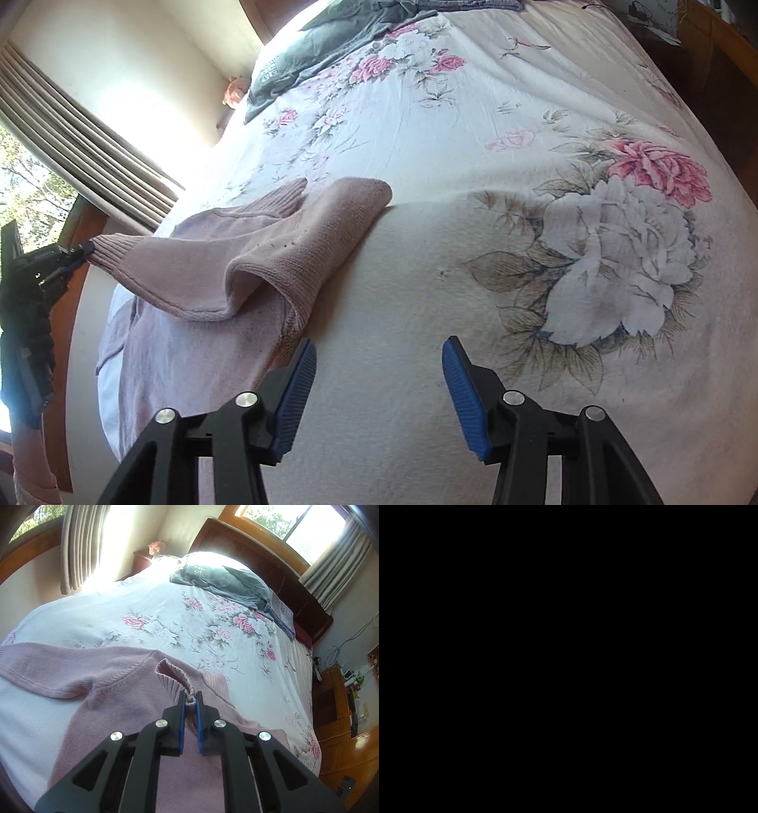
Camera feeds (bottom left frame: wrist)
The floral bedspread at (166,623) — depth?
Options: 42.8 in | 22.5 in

22.5 in

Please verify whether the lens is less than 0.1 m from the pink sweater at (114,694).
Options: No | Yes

No

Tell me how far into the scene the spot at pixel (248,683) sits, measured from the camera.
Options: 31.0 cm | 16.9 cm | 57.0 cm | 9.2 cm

57.0 cm

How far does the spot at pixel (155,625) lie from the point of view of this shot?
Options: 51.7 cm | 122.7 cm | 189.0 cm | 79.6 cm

51.7 cm

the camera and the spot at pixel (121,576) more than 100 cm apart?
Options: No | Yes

Yes

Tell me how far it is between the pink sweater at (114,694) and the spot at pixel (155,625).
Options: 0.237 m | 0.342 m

0.342 m

